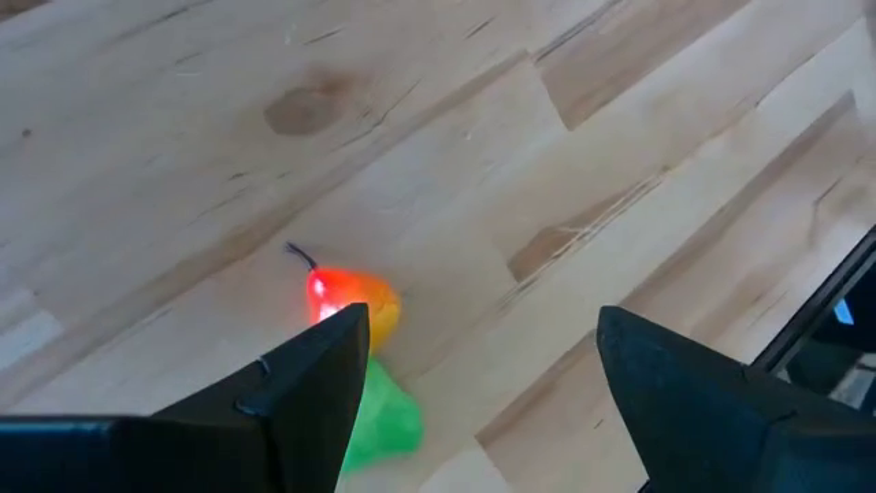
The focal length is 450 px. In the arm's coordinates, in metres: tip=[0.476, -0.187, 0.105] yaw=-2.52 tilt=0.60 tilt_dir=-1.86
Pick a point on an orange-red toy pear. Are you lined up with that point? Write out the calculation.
Orange-red toy pear: pixel (338, 286)
Going straight down, the gripper lands at: (395, 304)
Error right in the picture ≈ -0.018 m
Error up in the picture ≈ 0.007 m
Picture right, in the arm's axes = (cos(yaw), sin(yaw)) = (cos(-2.52), sin(-2.52)) = (-0.813, -0.582)
Picture up, in the arm's axes = (-sin(yaw), cos(yaw)) = (0.582, -0.813)
Move = error right × picture right + error up × picture up = -0.018 × (-0.813, -0.582) + 0.007 × (0.582, -0.813) = (0.019, 0.005) m
New position = tip + move = (0.476, -0.187) + (0.019, 0.005) = (0.495, -0.182) m
Distance to move = √(0.019² + 0.005²) = 0.01965 m
Lined up (within 0.02 m)? 0.01965 < 0.02, so yes
